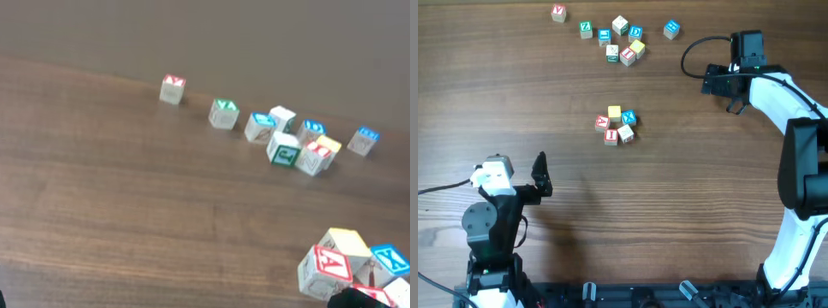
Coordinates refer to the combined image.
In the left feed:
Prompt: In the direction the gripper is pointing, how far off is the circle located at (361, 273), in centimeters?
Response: 15.9 centimeters

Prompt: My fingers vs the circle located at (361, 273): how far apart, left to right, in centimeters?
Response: 16.2 centimeters to the right

